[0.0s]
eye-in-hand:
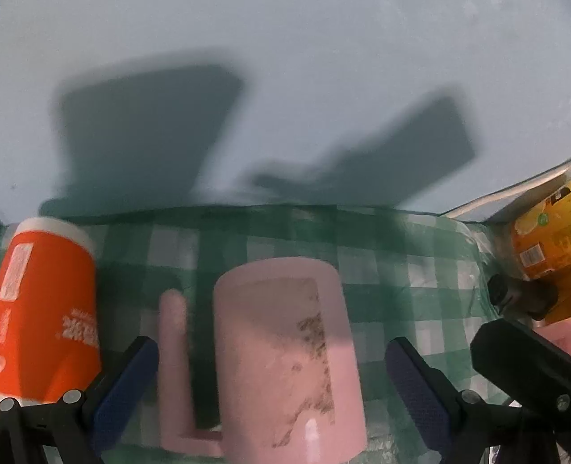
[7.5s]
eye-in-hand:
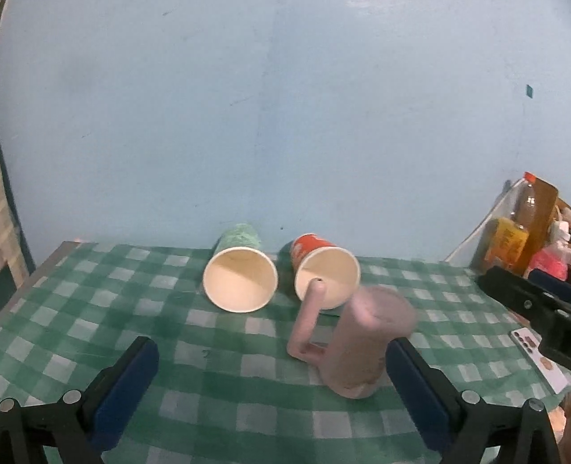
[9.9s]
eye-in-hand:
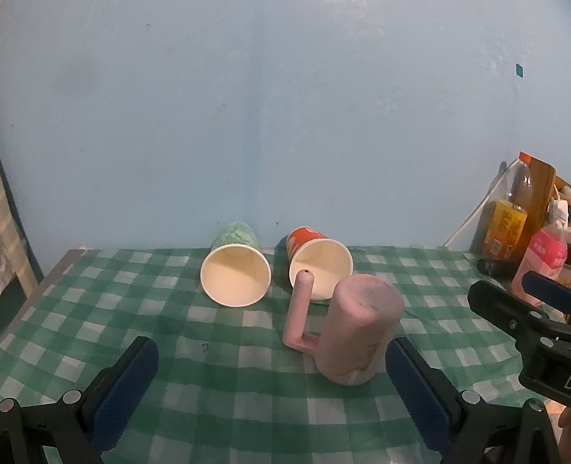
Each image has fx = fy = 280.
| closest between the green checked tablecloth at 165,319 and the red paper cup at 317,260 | green checked tablecloth |
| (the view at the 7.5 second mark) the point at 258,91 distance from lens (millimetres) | 366 |
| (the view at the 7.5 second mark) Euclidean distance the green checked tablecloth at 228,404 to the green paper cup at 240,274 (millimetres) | 183 |
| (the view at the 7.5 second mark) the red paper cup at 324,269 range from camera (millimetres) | 367 |
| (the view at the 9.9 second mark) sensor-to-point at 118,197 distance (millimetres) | 410 |
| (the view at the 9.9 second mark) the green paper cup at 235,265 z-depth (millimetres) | 367 |
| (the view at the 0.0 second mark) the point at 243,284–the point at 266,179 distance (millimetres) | 82 |
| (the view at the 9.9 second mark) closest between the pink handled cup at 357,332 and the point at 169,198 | pink handled cup at 357,332 |
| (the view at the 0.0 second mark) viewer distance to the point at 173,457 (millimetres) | 115 |
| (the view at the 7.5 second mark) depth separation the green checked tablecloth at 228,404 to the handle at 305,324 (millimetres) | 47 |
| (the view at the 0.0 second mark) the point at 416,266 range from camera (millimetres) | 226 |
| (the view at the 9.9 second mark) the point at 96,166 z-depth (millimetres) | 379 |
